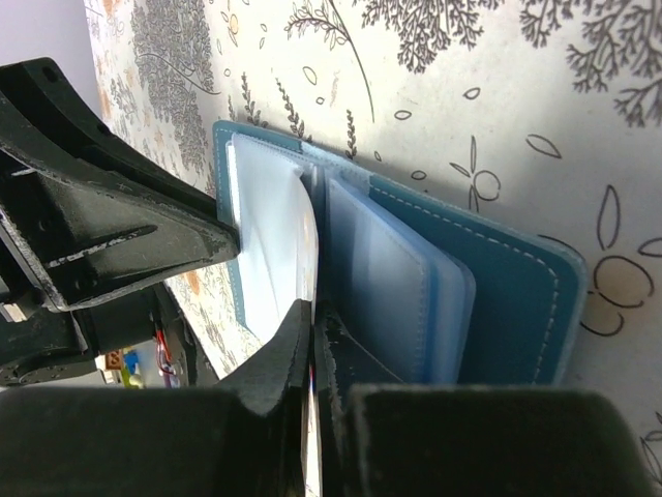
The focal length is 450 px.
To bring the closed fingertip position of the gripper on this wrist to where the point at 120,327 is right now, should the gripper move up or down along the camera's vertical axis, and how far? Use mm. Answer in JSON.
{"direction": "down", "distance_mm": 53}

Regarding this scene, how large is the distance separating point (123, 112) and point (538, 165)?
1.306 ft

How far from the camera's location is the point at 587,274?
8.2 centimetres

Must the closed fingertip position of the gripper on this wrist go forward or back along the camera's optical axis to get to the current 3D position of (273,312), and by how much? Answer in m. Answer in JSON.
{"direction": "forward", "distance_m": 0.041}

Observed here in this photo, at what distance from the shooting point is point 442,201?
0.348 feet

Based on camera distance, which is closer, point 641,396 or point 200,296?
point 641,396

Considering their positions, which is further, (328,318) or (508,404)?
(328,318)

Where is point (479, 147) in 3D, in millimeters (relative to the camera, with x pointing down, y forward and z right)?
(-21, 96, 31)

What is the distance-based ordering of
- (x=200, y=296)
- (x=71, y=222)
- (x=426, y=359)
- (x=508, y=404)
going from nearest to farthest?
(x=508, y=404)
(x=426, y=359)
(x=71, y=222)
(x=200, y=296)

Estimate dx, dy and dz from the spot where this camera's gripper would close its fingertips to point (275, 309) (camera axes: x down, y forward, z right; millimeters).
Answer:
(5, 39, -18)

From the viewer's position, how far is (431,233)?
110 mm

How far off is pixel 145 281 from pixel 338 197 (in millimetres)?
113

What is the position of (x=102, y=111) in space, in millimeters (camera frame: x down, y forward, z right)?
(-152, 485, -253)

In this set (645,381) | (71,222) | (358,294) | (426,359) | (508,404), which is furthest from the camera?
(71,222)

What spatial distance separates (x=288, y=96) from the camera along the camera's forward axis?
0.508ft

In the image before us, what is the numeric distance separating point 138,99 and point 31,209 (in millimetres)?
194

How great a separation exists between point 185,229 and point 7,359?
0.26m

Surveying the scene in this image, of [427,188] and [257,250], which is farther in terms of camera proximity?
[257,250]

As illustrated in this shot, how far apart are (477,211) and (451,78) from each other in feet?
0.10

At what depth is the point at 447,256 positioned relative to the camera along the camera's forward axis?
0.342 ft

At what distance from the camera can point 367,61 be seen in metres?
0.12

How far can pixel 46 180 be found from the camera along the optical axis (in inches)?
6.96

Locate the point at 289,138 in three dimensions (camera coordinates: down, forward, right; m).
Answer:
(-0.039, 0.158, -0.015)

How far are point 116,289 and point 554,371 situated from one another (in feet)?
0.58

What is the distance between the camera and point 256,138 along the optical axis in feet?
0.58

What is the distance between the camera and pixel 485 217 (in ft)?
0.32

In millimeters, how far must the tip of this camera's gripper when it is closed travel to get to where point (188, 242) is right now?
73
